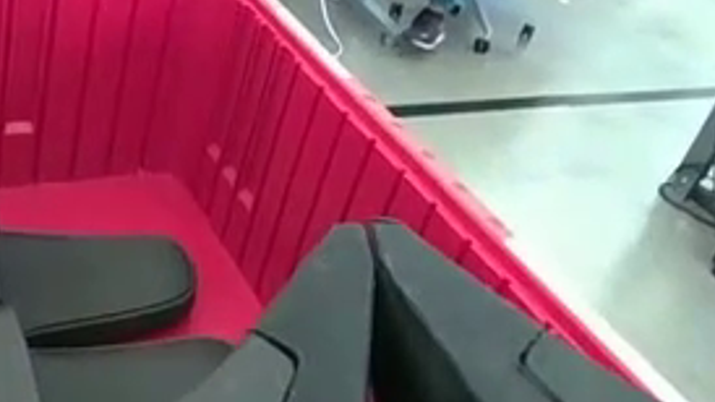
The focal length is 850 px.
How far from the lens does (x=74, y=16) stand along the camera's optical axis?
0.600 meters

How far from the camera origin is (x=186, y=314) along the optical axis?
595 millimetres

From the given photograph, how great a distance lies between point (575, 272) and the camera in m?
2.413

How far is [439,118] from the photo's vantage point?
290.3 centimetres

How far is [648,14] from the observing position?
14.498 feet

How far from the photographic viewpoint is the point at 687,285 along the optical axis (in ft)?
8.315

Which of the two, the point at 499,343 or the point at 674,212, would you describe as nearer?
the point at 499,343

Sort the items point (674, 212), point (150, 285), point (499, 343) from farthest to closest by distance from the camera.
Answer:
point (674, 212)
point (150, 285)
point (499, 343)

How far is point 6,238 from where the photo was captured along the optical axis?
0.576 meters

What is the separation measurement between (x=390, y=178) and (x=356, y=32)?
2.815 m

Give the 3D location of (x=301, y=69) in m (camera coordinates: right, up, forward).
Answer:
(-0.039, 0.091, 0.572)

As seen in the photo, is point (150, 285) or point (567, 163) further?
point (567, 163)

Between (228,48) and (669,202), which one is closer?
(228,48)

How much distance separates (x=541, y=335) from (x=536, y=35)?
3.843 meters

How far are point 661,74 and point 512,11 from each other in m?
0.704

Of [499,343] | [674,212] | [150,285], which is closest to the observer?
[499,343]

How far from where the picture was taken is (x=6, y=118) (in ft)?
2.032

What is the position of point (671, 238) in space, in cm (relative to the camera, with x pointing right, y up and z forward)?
(96.5, -10.9, 272.7)

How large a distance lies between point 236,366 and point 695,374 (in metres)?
2.335

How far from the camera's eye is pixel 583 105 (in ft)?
10.852

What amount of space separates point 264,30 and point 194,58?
3.40 inches

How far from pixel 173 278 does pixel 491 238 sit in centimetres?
24.5

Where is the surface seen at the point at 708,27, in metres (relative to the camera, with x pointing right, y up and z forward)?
(1.814, 0.910, 4.476)
